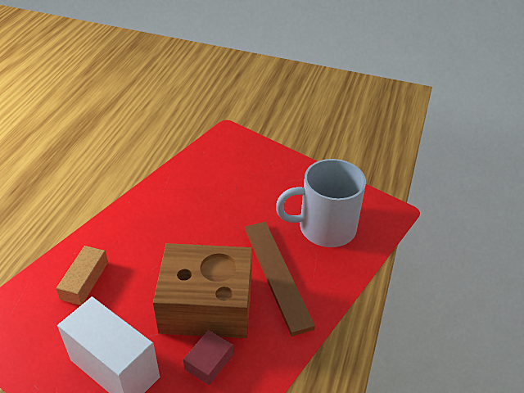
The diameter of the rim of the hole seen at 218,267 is 43 millimeters.
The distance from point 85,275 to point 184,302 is 150 millimeters.
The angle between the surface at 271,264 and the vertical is 90 deg.
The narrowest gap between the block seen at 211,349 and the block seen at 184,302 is 5 millimeters.
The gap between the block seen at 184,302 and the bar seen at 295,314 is 18 millimeters.
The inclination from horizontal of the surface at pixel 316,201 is 90 deg.
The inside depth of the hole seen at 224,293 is 6 millimeters.
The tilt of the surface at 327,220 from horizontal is 90 deg.
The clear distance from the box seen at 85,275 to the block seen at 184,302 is 85 millimeters.
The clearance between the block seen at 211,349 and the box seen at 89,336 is 28 millimeters.
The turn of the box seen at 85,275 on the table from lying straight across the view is 74 deg.
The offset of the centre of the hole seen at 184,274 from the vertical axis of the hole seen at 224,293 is 54 millimeters.
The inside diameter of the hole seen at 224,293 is 20 millimeters.
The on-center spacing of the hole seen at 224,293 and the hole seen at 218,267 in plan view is 39 millimeters.
